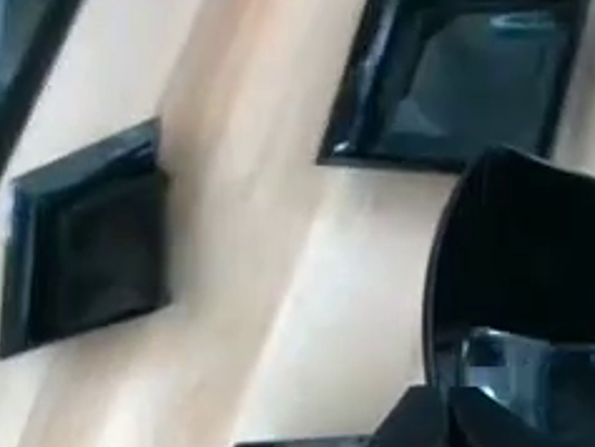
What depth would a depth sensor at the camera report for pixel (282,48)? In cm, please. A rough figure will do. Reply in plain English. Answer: It's 26 cm away.
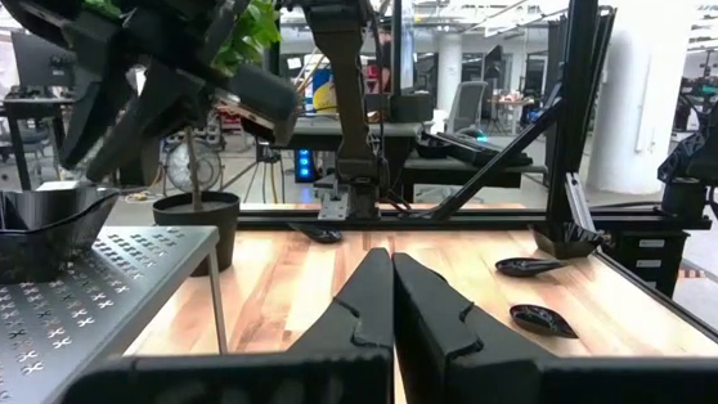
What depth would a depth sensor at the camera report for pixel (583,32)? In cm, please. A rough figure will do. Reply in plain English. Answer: It's 70 cm away.
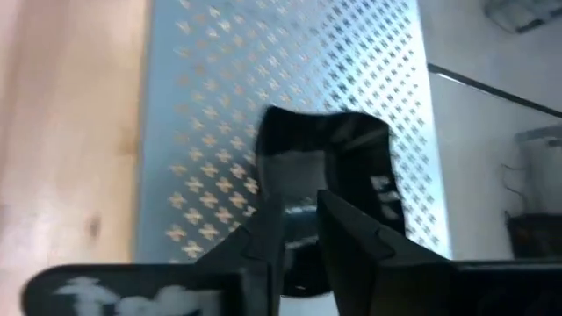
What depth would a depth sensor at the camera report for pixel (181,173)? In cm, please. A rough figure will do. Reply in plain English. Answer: It's 14 cm away.
